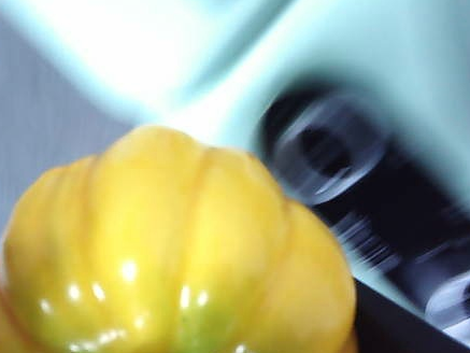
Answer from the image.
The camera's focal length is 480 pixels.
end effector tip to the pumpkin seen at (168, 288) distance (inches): 1.9
